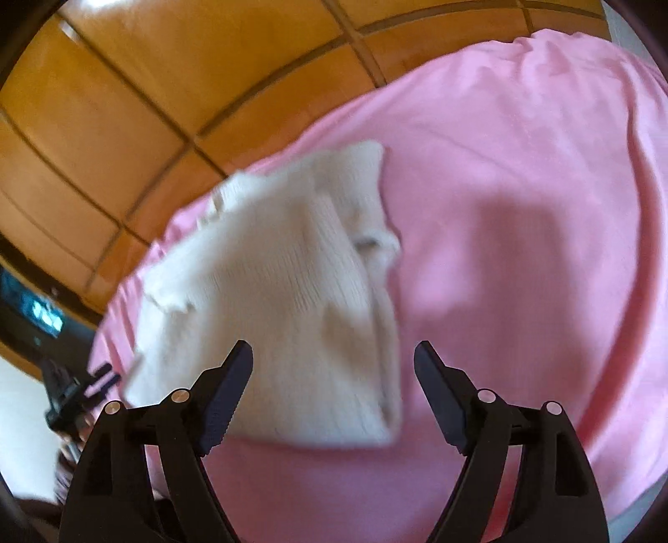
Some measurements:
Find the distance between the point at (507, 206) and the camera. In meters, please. ~0.151 m.
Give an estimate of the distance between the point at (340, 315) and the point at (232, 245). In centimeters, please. ~17.0 cm.
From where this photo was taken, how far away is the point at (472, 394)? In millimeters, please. ~70 mm.
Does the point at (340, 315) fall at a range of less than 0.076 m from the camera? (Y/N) N.
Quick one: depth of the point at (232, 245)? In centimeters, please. ~27.7 cm.
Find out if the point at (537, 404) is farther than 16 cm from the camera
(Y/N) N.
